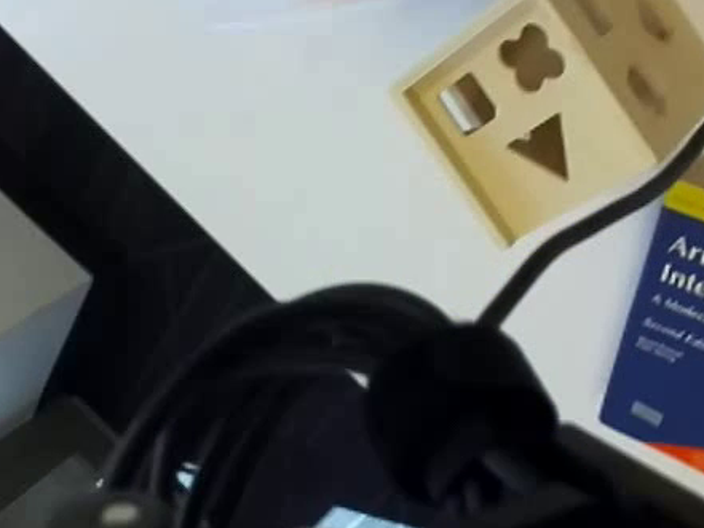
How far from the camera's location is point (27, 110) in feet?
7.90

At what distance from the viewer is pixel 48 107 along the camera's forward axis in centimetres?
236.7

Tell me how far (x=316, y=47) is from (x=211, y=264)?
4.433 feet

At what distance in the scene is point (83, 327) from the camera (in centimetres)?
264.4

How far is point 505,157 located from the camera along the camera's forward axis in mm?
791

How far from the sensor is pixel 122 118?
1.16m

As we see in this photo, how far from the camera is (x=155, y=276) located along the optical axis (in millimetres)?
2421

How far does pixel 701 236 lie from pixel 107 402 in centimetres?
208.3

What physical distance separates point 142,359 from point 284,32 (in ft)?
5.51

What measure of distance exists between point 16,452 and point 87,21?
5.842ft

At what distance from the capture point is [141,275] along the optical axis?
244.1cm

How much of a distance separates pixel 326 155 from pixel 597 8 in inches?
13.71

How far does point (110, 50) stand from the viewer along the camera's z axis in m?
1.13

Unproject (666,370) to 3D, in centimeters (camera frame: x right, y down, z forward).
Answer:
(24.4, 8.4, 91.0)

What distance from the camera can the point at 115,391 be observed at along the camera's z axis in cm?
268.7

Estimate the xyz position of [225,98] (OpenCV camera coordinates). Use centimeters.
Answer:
(-11.5, -14.9, 107.6)

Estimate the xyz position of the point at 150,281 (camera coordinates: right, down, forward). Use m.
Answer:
(-0.418, 0.039, 2.433)
